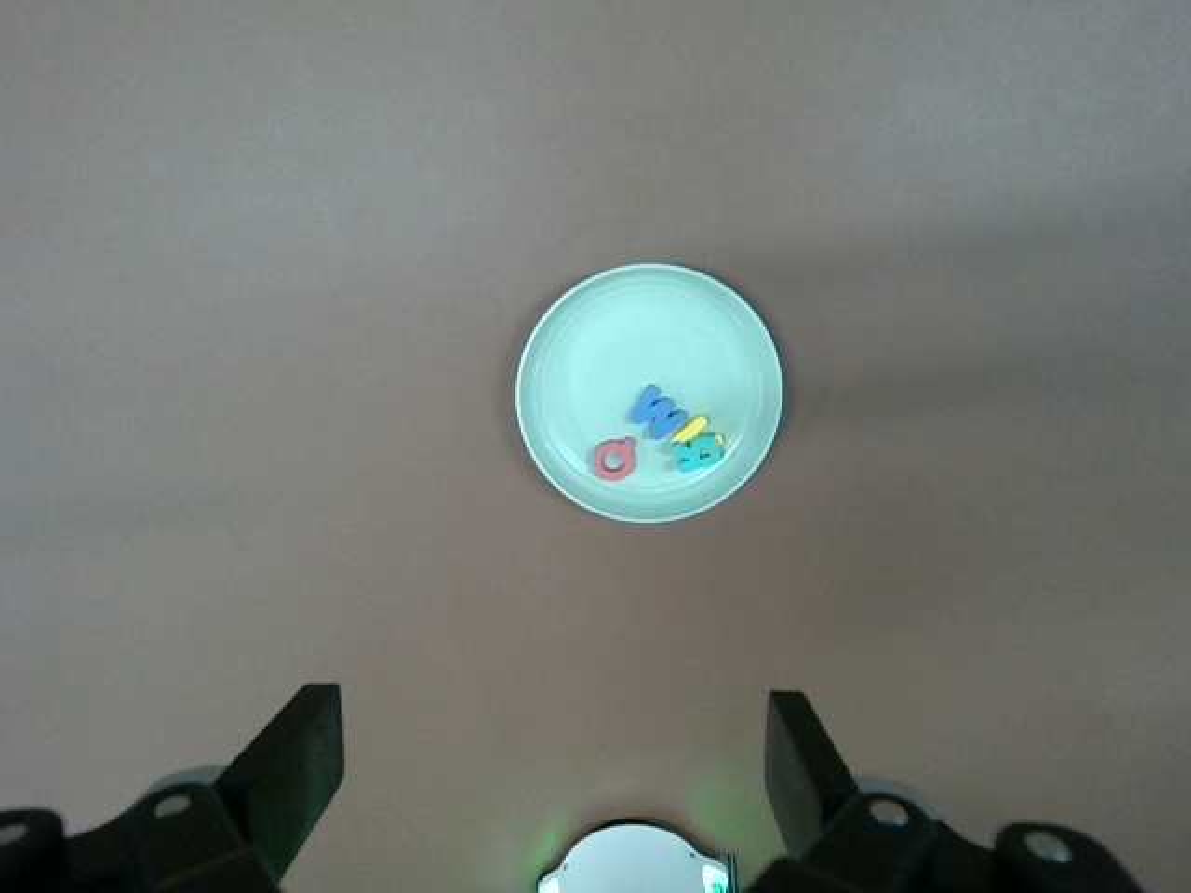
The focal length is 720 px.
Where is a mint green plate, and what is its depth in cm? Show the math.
Position in the image: (646, 324)
Edge pixels: (516, 393), (780, 393)
Span in the image = 780 - 516 = 264 px
Physical span ≈ 19.8 cm
Distance = focal length * physical span / span in the image = 720 * 19.8 / 264 = 54.0 cm
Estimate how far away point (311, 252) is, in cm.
53.1
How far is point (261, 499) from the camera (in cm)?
59.2
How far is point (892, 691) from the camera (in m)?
0.651
